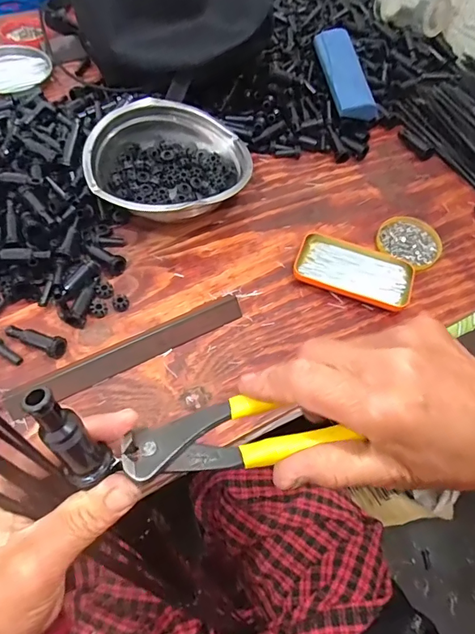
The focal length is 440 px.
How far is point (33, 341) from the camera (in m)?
0.462
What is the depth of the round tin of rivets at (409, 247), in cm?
59.3
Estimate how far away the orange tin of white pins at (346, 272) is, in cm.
55.3
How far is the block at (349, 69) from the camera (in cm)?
68.8
